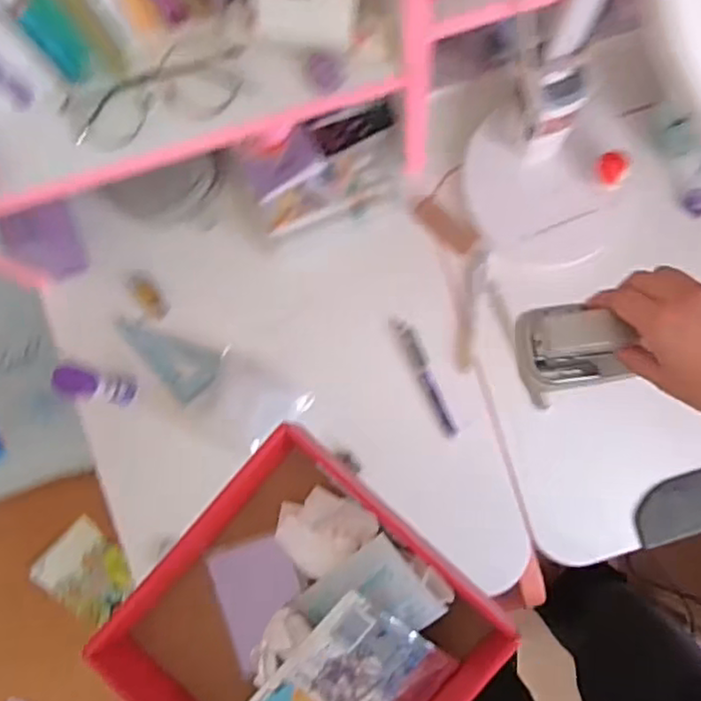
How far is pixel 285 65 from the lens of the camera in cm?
56.3

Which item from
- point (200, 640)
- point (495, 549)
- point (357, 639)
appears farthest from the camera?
point (495, 549)

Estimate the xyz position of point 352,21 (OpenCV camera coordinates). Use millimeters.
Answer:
(6, -232, 547)

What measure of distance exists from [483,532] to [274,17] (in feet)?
1.590

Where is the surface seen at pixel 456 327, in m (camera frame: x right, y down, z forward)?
(0.111, -0.018, 0.709)

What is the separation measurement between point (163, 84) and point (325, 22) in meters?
0.127

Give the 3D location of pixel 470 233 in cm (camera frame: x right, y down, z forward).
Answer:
(12.5, -11.3, 71.5)

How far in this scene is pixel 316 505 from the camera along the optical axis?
1.600ft

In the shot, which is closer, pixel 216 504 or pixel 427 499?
pixel 216 504

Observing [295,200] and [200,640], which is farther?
[295,200]

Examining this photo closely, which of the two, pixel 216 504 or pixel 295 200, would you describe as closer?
pixel 216 504

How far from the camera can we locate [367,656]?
0.441m

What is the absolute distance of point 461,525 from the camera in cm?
68.5

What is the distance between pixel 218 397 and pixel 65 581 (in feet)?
1.276

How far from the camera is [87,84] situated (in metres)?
0.566

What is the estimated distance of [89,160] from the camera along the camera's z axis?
2.051 ft

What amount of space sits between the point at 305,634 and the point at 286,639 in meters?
0.015

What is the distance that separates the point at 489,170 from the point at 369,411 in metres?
0.266

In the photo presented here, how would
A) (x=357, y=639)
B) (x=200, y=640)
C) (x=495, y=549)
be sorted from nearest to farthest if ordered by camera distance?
(x=357, y=639) → (x=200, y=640) → (x=495, y=549)

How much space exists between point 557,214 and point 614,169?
66 millimetres

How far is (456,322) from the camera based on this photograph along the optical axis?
0.709 meters

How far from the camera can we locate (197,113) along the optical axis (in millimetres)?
565

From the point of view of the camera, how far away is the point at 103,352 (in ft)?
2.509
